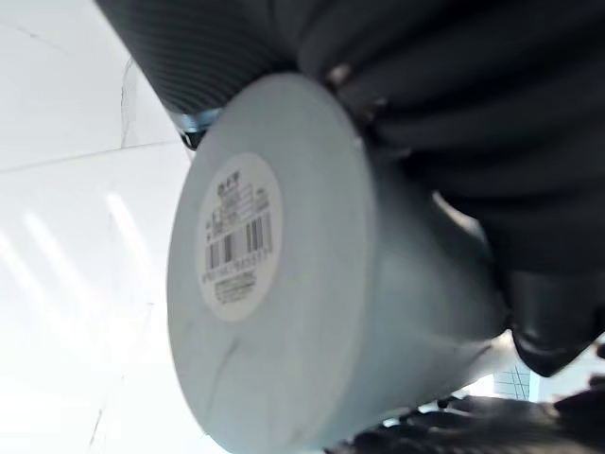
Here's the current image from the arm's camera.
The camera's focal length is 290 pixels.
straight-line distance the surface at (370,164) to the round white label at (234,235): 43 millimetres
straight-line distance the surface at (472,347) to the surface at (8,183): 734 millimetres
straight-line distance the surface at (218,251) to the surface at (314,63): 54 millimetres
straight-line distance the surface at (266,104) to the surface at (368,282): 51 millimetres
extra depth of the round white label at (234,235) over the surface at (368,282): 26 millimetres
